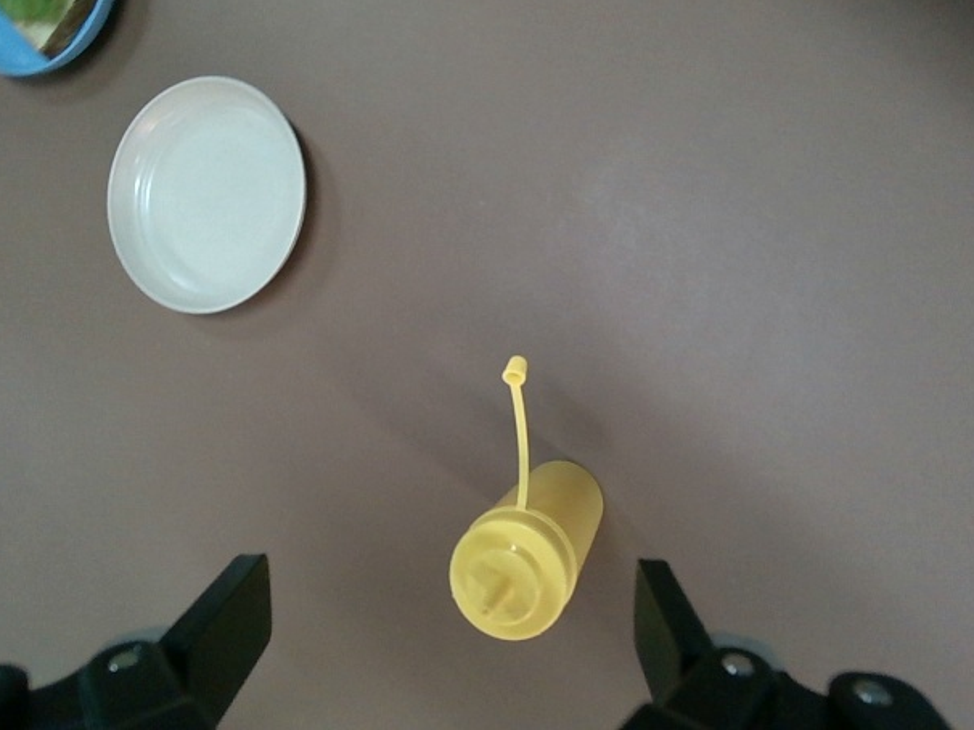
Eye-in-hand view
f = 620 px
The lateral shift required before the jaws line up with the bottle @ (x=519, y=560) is 22mm to the right.
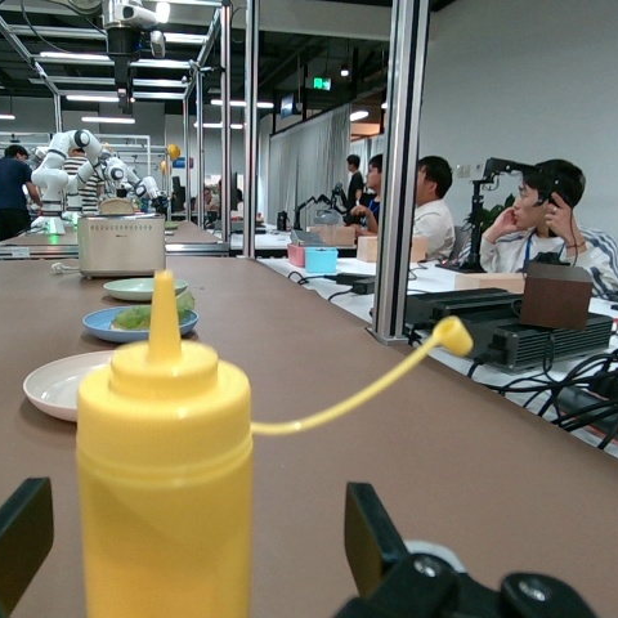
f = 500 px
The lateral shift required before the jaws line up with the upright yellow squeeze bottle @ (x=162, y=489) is 12mm to the left.
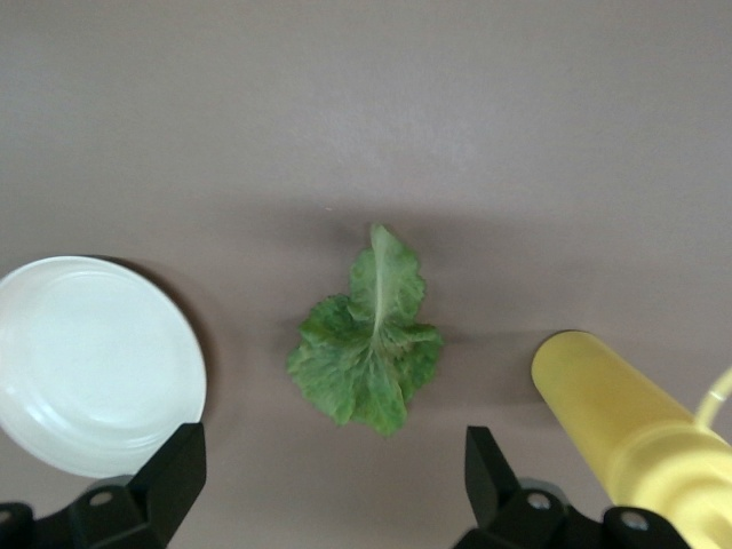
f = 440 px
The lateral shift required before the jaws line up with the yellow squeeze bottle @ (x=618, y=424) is 149mm to the right.
